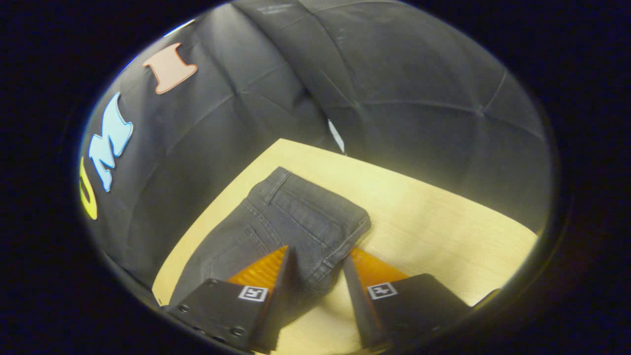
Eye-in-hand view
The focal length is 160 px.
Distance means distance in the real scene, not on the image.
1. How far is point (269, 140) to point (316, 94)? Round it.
Just about 29 centimeters.
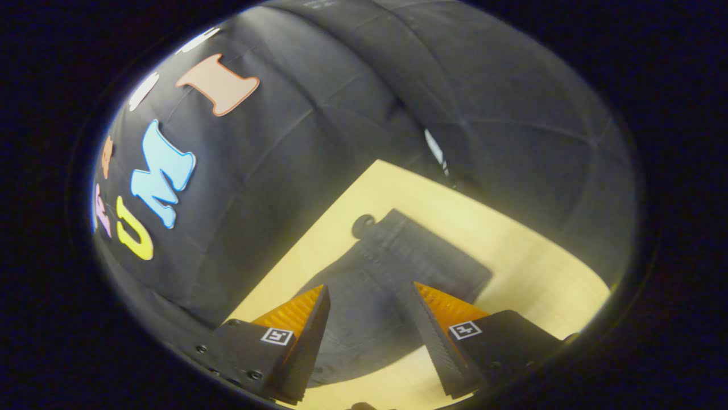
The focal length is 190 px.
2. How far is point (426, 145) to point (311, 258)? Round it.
Just about 63 centimeters.
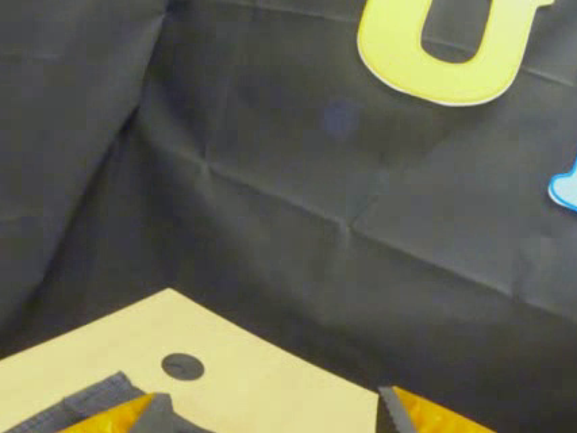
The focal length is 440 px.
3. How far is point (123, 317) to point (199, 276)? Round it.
Just about 38 centimeters.
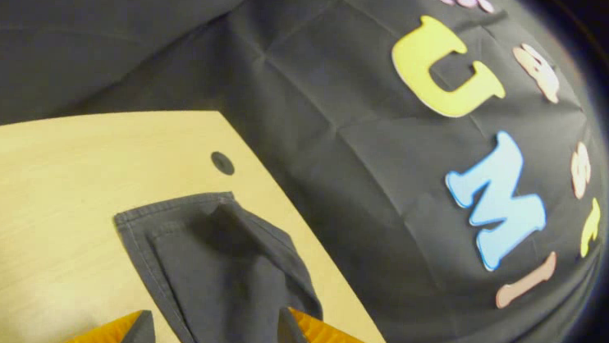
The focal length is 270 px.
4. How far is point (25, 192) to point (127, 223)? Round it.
Just about 13 centimeters.
